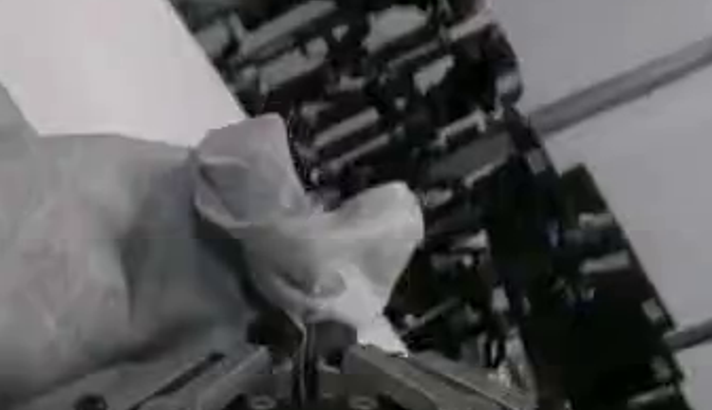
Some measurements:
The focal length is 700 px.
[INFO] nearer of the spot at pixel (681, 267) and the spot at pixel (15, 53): the spot at pixel (15, 53)
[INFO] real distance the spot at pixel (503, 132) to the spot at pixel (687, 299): 4.8ft
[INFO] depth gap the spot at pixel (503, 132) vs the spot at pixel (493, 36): 1.3ft
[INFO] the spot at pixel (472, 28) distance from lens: 4.0ft
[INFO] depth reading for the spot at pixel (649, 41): 6.3ft
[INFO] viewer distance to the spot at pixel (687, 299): 8.8ft
